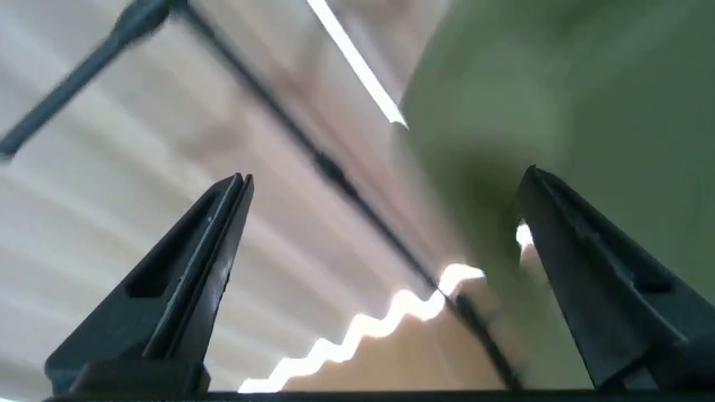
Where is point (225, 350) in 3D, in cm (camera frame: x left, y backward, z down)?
(44.3, -122.8, 49.9)

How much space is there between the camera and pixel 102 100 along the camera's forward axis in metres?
0.66

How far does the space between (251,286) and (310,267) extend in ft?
0.59

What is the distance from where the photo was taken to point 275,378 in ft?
4.68

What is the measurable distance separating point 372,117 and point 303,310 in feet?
2.28

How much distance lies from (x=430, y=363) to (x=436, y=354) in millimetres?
33

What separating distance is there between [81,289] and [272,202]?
54.6 cm

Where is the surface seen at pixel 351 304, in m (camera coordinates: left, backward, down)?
(0.022, -1.228, 0.344)

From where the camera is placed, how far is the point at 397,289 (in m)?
1.27

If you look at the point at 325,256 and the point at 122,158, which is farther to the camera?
the point at 325,256

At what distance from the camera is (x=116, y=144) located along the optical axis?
2.413 ft

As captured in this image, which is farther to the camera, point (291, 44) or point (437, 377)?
point (437, 377)

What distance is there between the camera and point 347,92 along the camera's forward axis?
2.495 feet

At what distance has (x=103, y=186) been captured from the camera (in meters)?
0.77

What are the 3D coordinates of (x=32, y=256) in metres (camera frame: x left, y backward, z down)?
(0.745, -0.836, 0.126)

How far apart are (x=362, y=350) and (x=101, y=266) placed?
0.86 meters

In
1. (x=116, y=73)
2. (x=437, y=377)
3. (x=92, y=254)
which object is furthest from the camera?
(x=437, y=377)

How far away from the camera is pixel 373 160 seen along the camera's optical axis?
90.4cm

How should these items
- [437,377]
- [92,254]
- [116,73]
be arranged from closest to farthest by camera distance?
[116,73], [92,254], [437,377]

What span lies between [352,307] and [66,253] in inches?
31.42

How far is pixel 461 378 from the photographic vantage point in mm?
1096

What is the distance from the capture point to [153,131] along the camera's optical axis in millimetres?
711

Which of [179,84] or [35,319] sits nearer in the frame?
[179,84]
